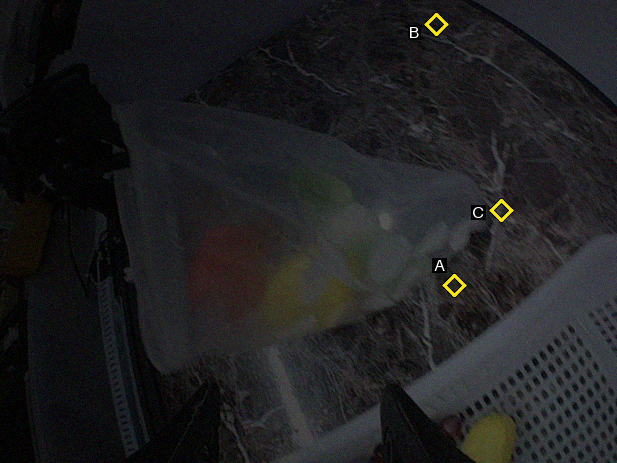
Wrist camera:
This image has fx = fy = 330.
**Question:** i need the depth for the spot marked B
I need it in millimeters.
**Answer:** 429 mm

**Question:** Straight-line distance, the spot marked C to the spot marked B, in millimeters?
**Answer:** 337 mm

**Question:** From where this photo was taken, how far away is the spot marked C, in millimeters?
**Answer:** 302 mm

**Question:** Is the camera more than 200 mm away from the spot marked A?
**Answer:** yes

